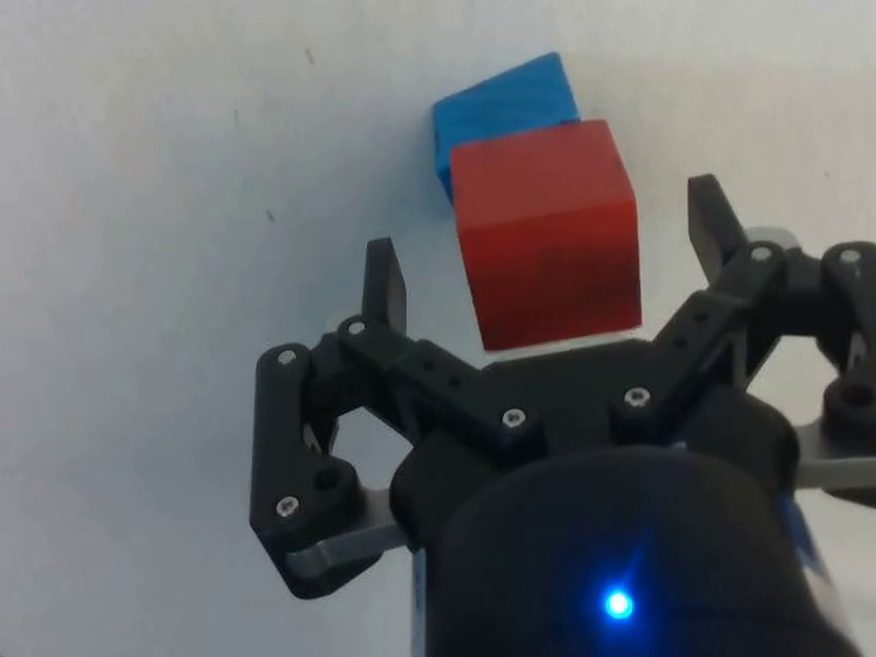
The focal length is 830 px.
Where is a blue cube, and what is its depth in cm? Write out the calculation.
Pixel: (500, 115)
Endpoints: (434, 158), (565, 74)
Size in the image = √((565 - 434)² + (158 - 74)²) = 156 px
True size ≈ 5.2 cm
Distance = focal length · true size / size in the image = 830 · 5.2 / 156 = 27.7 cm
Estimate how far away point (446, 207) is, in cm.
33.6
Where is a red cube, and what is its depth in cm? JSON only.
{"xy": [544, 229], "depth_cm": 22.5}
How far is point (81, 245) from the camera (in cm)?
34.4
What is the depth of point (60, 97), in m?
0.30
